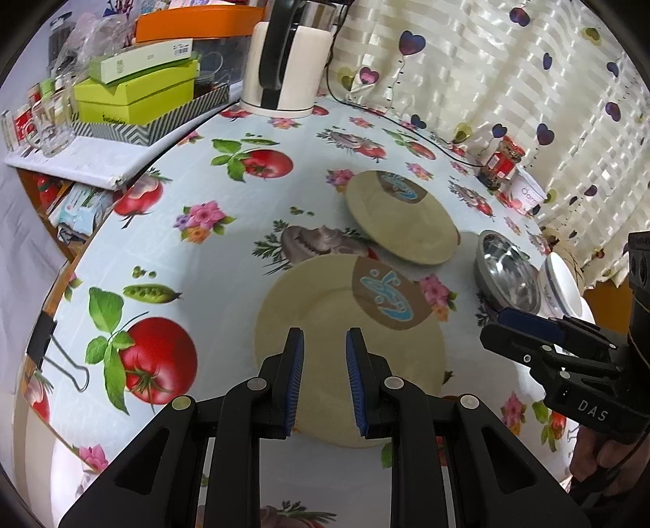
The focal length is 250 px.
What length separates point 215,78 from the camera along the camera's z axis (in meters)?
0.38

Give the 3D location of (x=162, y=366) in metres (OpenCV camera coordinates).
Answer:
(-0.115, 0.067, 0.142)

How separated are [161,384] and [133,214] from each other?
0.17 m

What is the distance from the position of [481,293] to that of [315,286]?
8.33 inches

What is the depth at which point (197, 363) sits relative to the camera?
6.00 inches

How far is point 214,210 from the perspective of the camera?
0.23 metres

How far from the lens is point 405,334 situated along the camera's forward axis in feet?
0.62

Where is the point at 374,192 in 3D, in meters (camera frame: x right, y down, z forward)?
(0.063, -0.098, 0.289)

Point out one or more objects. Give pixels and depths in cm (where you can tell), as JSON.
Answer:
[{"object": "binder clip", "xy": [40, 338]}, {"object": "steel bowl", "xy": [507, 272], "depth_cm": 28.3}, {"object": "single beige plate", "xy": [401, 219], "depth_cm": 28.2}]

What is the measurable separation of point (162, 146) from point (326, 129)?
0.889 feet

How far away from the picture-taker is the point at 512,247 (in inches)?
10.92

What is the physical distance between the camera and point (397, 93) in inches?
18.18

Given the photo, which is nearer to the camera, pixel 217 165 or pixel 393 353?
pixel 393 353

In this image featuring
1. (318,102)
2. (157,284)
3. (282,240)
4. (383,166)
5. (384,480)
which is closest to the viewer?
(384,480)

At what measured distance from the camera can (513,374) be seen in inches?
8.32

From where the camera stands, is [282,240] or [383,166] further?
[383,166]

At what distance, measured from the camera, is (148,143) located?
25.7cm

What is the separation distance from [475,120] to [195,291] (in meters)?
0.69
